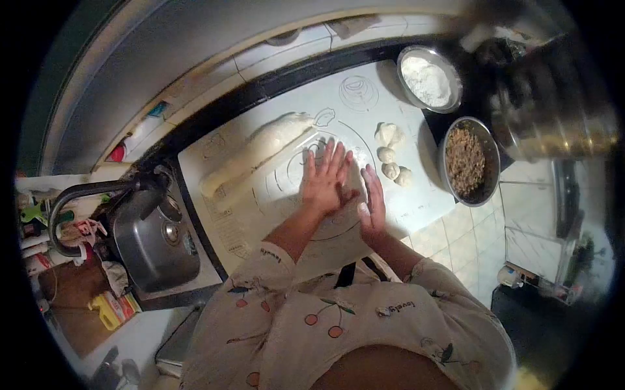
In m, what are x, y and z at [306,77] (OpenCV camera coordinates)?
(-0.034, -0.270, 0.422)

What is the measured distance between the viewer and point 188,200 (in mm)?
456

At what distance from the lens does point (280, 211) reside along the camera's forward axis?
461mm

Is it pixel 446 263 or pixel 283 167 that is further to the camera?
pixel 446 263

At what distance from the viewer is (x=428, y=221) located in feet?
1.537

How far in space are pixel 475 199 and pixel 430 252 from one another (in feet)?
3.555

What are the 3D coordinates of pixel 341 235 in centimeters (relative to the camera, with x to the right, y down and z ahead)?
(4.9, 10.9, 47.2)

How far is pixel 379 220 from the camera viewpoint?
35.4 centimetres

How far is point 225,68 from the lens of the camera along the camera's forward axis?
0.313 metres

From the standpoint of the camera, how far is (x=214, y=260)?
1.515 ft

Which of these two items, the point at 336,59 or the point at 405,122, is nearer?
the point at 336,59

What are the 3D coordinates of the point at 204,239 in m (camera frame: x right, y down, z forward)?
(-0.312, 0.134, 0.462)

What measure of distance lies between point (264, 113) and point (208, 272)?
1.489 ft

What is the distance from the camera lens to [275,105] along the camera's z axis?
444mm

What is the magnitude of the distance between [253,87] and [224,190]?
0.252 metres

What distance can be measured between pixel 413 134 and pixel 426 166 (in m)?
0.087

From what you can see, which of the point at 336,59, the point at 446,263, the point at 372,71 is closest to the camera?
the point at 336,59

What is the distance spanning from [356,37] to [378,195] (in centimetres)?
34.4

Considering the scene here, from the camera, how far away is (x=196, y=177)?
44.3 centimetres

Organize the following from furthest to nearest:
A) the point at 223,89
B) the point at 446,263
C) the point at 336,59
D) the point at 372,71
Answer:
1. the point at 446,263
2. the point at 372,71
3. the point at 336,59
4. the point at 223,89

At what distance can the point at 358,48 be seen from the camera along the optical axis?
1.230 ft

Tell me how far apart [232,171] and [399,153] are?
40.3 centimetres

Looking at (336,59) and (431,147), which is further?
(431,147)
